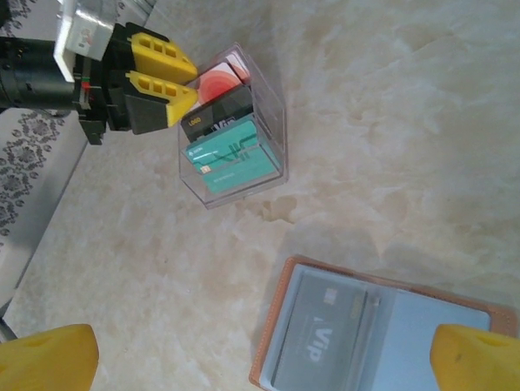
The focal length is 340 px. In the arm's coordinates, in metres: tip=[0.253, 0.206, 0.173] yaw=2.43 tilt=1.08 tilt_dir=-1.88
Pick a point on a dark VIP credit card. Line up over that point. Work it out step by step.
Dark VIP credit card: pixel (229, 108)
Spot straight below the gripper: (415, 370)
Gap right in the image ≈ -0.114 m
Gap up in the image ≈ 0.236 m
Image right, in the arm's axes = (cos(yaw), sin(yaw)) = (cos(2.43), sin(2.43)) = (-0.757, 0.653)
Image up, in the arm's axes = (-sin(yaw), cos(yaw)) = (-0.653, -0.757)
Move = gap right × image right + gap up × image up = -0.114 × (-0.757, 0.653) + 0.236 × (-0.653, -0.757) = (-0.068, -0.253) m
New position = tip + move = (0.253, 0.206) + (-0.068, -0.253) = (0.185, -0.047) m
Length of the move = √((-0.068)² + (-0.253)²) = 0.262 m
Already lined up (within 0.02 m)? 0.262 ≥ 0.02, so no
